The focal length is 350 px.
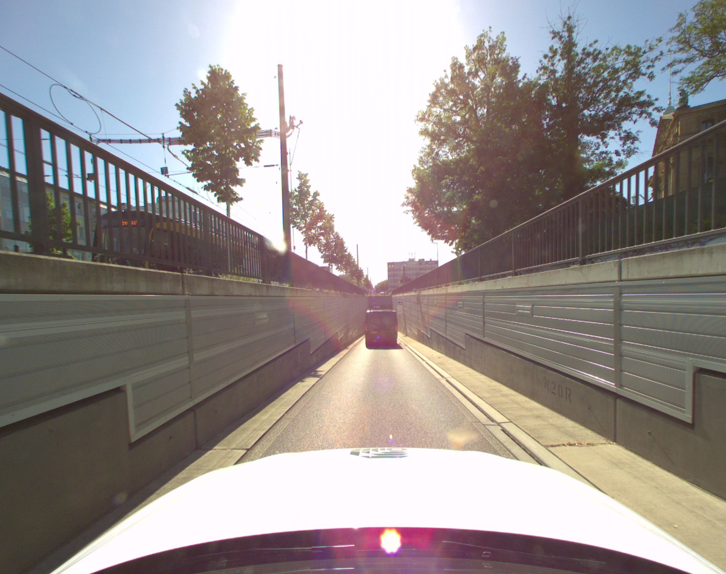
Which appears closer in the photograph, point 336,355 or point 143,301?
point 143,301

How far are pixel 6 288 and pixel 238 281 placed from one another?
3629mm

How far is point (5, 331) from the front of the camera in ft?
6.85

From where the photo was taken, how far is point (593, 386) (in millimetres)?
4292

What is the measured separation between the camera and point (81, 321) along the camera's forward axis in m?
2.61

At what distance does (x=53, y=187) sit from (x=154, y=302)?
48.0 inches

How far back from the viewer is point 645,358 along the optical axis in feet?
11.1

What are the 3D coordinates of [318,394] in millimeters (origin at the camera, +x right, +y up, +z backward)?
(-914, -2199, -7060)

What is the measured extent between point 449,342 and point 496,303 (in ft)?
18.8

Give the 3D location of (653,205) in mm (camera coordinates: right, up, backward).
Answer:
(3043, 833, -3636)

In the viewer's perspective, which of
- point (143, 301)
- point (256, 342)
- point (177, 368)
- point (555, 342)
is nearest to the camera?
point (143, 301)

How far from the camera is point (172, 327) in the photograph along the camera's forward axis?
374cm

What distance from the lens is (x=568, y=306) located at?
4821mm

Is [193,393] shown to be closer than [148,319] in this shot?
No

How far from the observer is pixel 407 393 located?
7.10m

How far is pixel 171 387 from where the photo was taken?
3623mm

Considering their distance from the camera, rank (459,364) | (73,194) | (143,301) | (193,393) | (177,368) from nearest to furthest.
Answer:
1. (73,194)
2. (143,301)
3. (177,368)
4. (193,393)
5. (459,364)

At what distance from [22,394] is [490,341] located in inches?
316

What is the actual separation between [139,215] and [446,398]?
559 centimetres

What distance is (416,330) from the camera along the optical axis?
2511 centimetres

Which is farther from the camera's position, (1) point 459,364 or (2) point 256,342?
(1) point 459,364

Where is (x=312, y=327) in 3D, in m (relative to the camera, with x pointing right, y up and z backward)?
(-1.63, -1.33, -11.32)

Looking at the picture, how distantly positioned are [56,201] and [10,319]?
1.06 m
